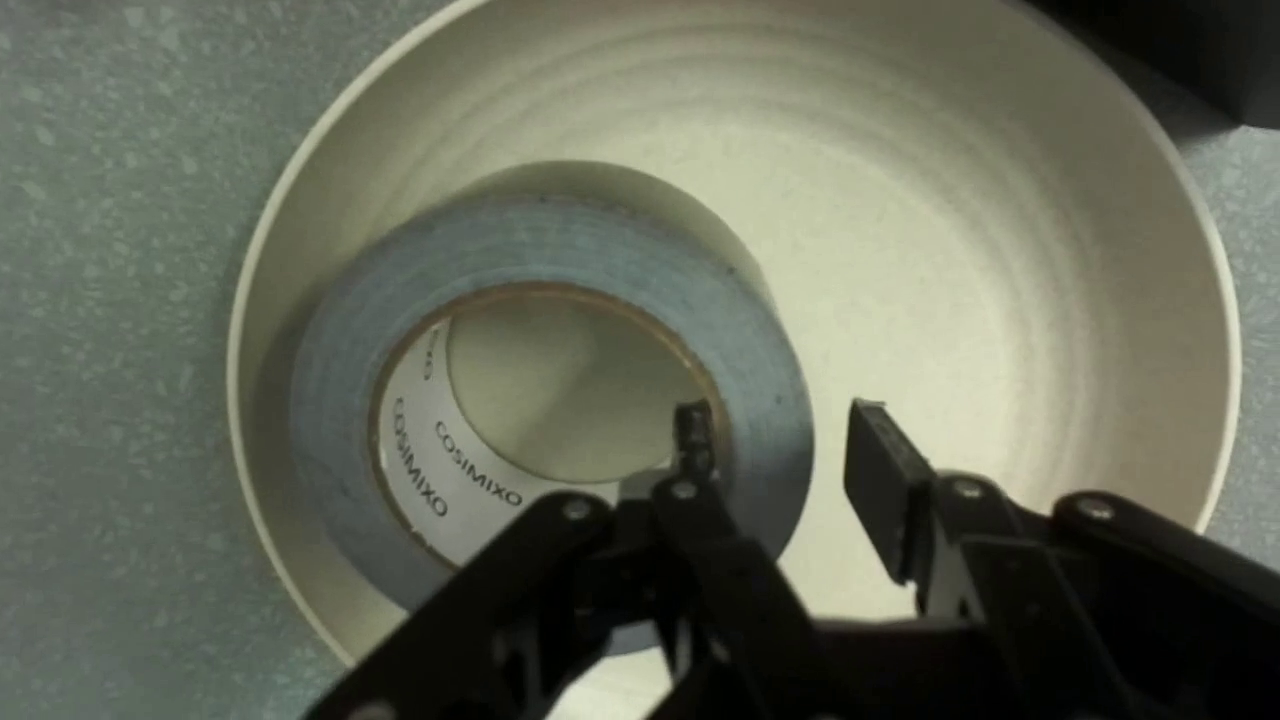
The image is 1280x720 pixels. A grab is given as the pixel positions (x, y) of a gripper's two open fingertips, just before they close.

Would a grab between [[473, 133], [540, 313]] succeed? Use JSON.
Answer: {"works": true}

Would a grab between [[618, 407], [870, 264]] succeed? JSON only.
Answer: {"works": true}

